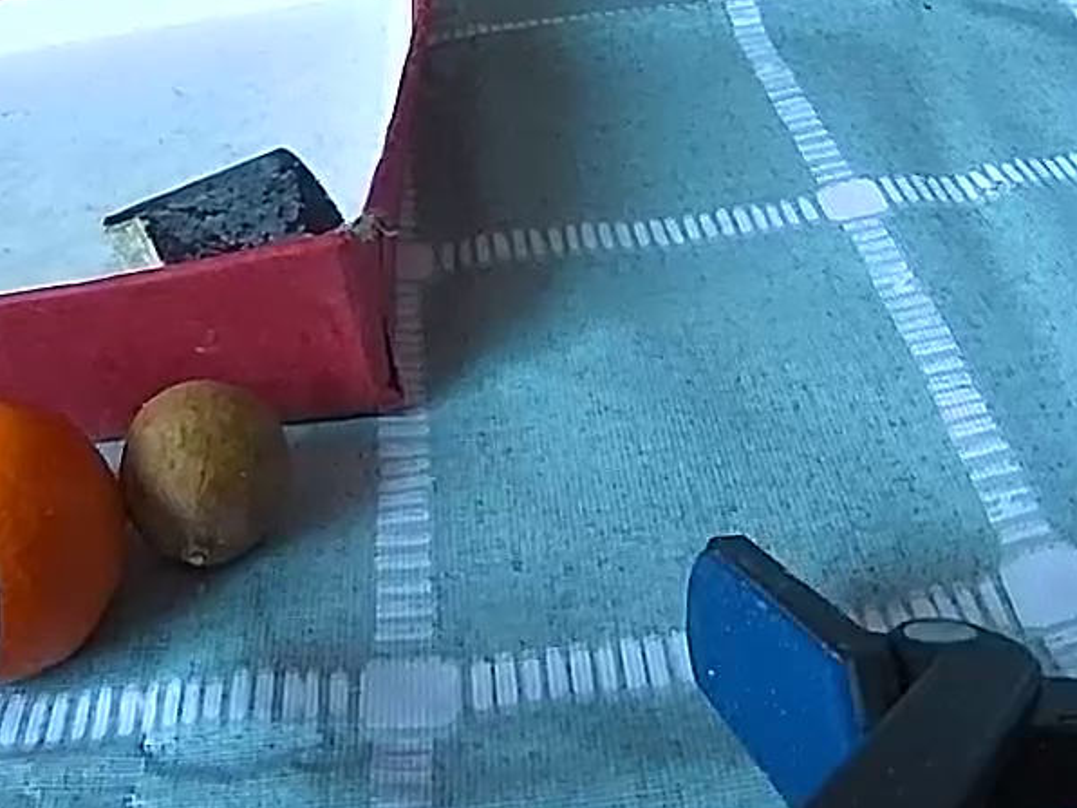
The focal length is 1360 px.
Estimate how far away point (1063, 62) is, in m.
0.285
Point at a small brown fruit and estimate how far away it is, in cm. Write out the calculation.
Position in the image: (203, 463)
Edge pixels: (204, 380), (204, 564)
Span in pixels = 564 - 380 = 184 px
Physical span ≈ 2.7 cm
Depth = focal length × physical span / span in pixels = 1360 × 2.7 / 184 = 20.0 cm
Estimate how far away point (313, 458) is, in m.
0.218
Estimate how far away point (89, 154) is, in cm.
32.4
